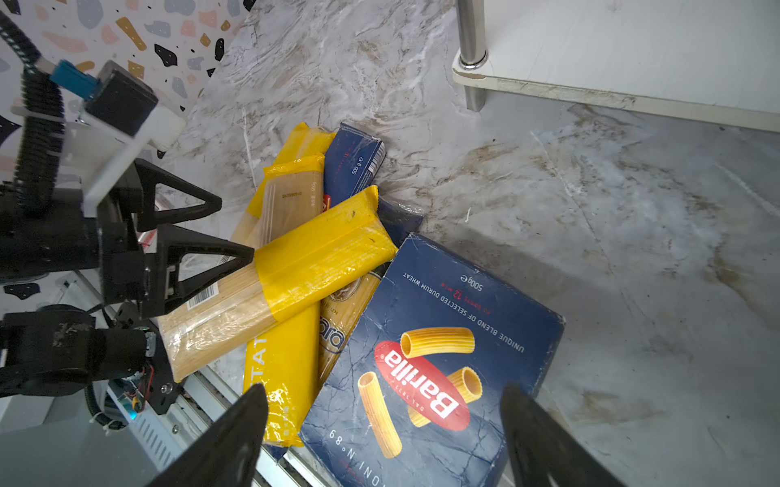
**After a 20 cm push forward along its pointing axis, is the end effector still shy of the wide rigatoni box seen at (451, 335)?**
No.

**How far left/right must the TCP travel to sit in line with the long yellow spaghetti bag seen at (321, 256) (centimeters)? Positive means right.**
-7.0

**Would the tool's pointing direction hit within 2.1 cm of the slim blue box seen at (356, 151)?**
No.

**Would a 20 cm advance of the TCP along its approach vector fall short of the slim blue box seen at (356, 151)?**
Yes.

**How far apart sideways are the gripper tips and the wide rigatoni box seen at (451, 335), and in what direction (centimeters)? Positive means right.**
5.3

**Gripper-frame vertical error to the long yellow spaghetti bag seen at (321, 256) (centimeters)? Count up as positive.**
-5.6

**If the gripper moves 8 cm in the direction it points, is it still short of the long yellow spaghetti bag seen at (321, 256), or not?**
Yes.

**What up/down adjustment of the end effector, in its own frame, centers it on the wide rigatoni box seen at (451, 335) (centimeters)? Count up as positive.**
-7.5

